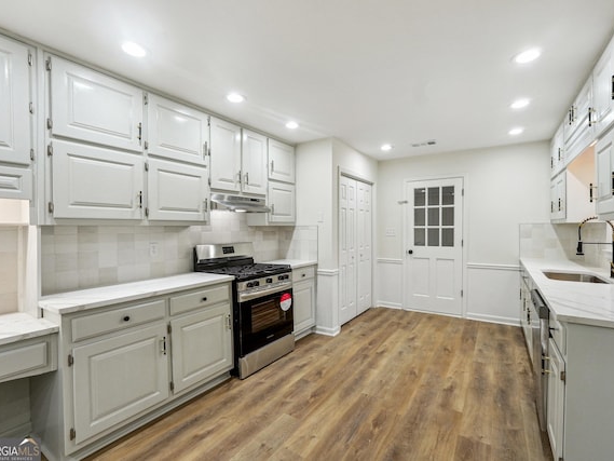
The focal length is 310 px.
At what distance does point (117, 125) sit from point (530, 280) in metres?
3.68

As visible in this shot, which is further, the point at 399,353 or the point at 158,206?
the point at 399,353

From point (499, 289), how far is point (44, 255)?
4861 millimetres

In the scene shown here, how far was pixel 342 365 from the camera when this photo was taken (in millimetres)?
3039

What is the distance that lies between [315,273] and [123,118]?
254 centimetres

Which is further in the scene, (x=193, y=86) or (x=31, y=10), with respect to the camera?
(x=193, y=86)

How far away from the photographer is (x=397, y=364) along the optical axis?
3026 mm

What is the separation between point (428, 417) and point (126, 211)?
2635 mm

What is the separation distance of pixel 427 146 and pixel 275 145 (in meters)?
2.07

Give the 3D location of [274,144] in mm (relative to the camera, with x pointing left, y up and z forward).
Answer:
(379, 1030, 3728)

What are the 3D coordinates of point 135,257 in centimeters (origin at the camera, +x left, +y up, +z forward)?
(143, -23, 266)

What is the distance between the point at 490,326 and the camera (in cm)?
406

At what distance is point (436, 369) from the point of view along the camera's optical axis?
2.89 meters

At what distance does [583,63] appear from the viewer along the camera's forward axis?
203 cm

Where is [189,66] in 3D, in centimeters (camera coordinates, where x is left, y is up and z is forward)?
(81, 113, 218)

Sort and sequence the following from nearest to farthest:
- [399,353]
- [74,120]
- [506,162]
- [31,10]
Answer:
[31,10] → [74,120] → [399,353] → [506,162]

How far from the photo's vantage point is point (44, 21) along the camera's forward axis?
1.72 meters

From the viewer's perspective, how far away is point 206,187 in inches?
114

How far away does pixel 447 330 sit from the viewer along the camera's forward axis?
3917 millimetres

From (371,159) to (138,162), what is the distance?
3.43 metres

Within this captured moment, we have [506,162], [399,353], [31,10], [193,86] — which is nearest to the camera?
[31,10]

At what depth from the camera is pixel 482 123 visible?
3.29 meters

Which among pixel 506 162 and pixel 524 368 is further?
pixel 506 162
